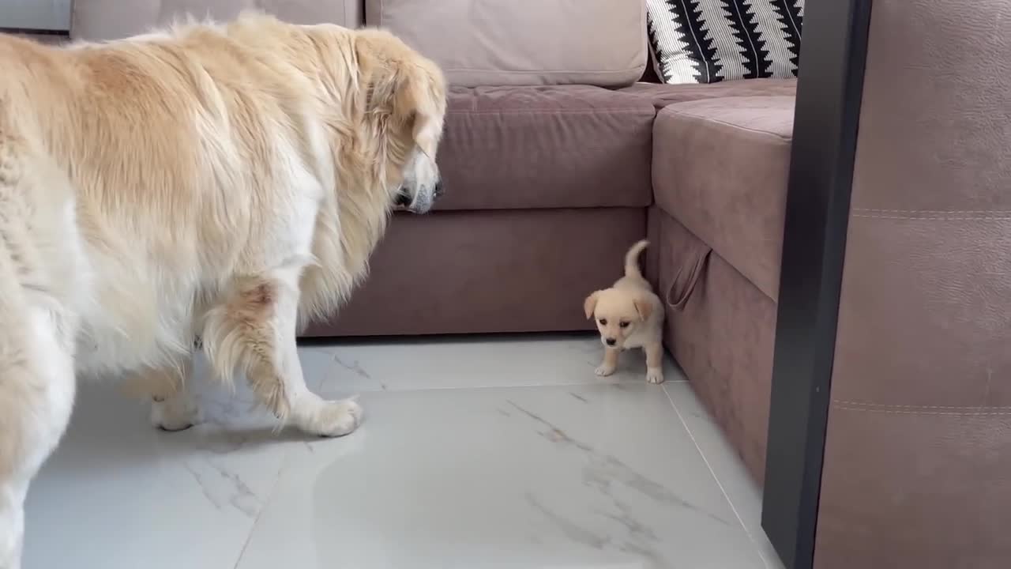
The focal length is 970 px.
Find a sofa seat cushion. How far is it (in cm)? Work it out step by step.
Location: (546, 148)
Edges: (439, 150), (651, 146)
Size in pixels = sqrt((651 - 439)**2 + (150 - 146)**2) = 212 px
True size ~ 38.0 cm
Depth = focal length * true size / size in pixels = 970 * 38.0 / 212 = 173.9 cm
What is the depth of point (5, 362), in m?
1.13
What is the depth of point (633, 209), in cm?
182.3
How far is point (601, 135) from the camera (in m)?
1.74
